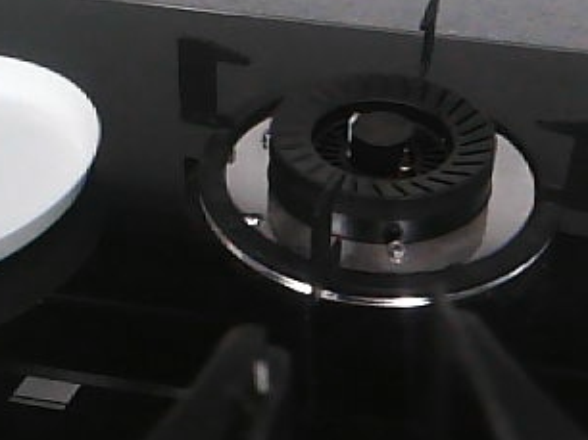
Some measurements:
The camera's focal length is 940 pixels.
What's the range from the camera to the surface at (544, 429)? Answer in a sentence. In camera coordinates, the surface at (544, 429) has a depth of 8.7 cm.
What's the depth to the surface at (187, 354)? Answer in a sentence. The surface at (187, 354) sits 38.3 cm from the camera.
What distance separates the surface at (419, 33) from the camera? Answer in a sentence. The distance from the camera to the surface at (419, 33) is 60.7 cm.
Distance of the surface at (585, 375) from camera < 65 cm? yes
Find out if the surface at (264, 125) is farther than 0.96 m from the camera no
